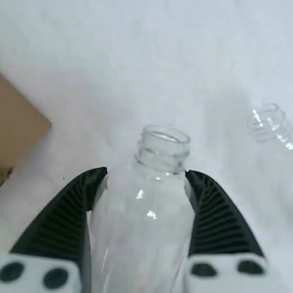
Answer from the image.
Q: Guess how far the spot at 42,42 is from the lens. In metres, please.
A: Somewhere near 0.168 metres.
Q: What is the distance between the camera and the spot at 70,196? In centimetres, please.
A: That's 10.5 centimetres.
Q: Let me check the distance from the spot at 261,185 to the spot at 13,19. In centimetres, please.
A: I'd say 19.9 centimetres.
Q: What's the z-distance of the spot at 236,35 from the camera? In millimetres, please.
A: Close to 163 millimetres.
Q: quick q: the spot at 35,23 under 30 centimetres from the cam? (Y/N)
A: Y
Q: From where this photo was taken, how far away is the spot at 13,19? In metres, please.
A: I'd say 0.163 metres.
